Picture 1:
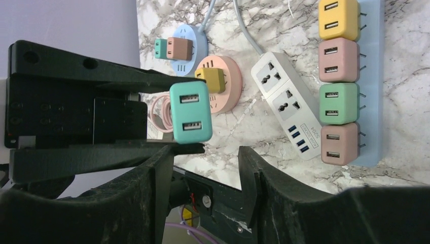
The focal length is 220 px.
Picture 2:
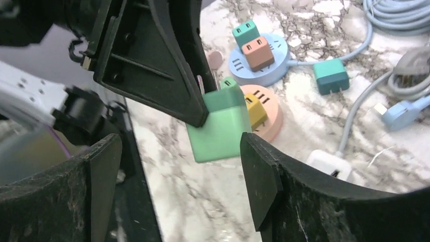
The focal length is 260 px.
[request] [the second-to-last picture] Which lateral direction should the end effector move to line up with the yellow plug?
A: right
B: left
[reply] A: right
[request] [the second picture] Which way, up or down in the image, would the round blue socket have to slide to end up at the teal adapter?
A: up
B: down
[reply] B: down
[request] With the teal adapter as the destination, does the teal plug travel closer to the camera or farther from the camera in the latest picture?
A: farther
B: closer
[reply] B: closer
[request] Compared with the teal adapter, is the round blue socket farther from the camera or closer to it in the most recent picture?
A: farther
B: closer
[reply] A: farther
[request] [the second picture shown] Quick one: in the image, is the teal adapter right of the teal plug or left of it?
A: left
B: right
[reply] A: left
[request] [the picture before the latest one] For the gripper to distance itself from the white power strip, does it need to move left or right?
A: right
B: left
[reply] B: left
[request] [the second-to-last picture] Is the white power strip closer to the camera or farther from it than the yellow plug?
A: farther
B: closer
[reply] A: farther
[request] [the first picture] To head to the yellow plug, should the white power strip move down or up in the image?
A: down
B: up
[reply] B: up
